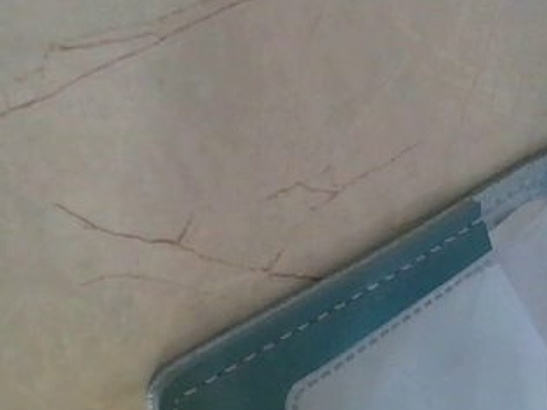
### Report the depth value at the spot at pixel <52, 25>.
7.1cm

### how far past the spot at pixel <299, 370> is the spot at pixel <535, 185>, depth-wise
2.3cm

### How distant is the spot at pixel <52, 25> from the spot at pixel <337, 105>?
3.9cm

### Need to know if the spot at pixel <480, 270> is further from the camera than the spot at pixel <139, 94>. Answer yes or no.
yes

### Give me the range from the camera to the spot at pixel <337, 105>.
9.4cm

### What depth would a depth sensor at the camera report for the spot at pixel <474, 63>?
10.7cm

